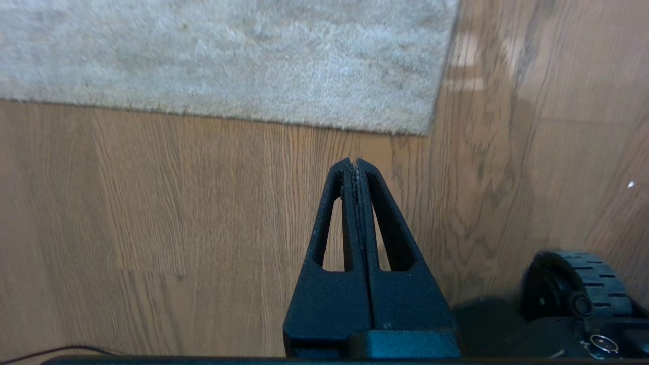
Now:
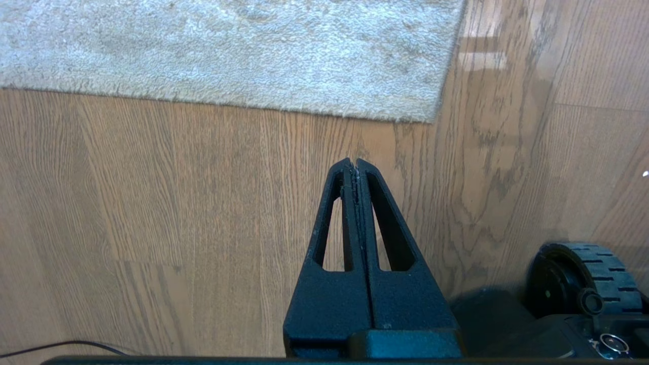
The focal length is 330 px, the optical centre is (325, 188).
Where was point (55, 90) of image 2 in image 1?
[72, 104]
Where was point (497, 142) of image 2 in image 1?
[488, 154]
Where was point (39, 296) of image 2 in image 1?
[42, 306]
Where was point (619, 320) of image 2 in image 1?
[609, 323]
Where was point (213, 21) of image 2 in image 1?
[223, 41]
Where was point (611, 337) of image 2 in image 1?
[601, 338]
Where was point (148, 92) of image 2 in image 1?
[159, 106]
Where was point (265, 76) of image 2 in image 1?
[269, 91]
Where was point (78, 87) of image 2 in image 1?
[93, 101]
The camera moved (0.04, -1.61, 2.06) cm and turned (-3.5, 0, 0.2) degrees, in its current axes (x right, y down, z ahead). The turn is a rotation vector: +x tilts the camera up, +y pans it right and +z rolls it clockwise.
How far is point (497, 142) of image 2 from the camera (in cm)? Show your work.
Same point in image 1: (488, 154)
Lens distortion: small
With the camera's turn undone = (488, 154) rotated by (3.5, 0, -0.2) degrees = (489, 133)
Parallax in y = 133 - 142 = -9 px, too small to triangulate
Depth ≈ 45.1 cm
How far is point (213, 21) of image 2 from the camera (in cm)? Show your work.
Same point in image 1: (223, 41)
Lens distortion: small
With the camera's turn undone = (223, 41) rotated by (3.5, 0, -0.2) degrees = (219, 17)
Parallax in x = 219 - 213 = 6 px, too small to triangulate
Depth ≈ 39.3 cm
